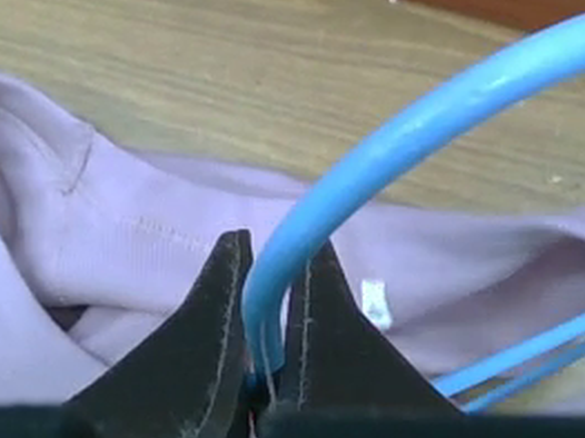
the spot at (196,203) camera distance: 306 millimeters
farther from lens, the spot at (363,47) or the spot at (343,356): The spot at (363,47)
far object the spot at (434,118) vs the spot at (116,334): The spot at (116,334)
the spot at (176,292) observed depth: 298 millimeters
